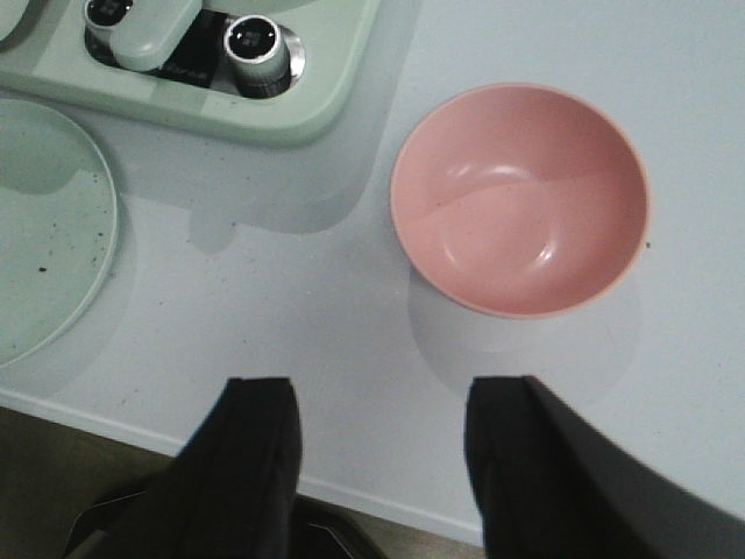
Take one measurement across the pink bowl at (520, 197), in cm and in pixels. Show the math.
True size ~ 13.3 cm
Edge pixels: (391, 200), (647, 200)
Apparent size = 647 - 391 = 256 px
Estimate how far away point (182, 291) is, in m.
0.359
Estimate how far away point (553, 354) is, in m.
0.337
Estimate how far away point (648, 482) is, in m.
0.075
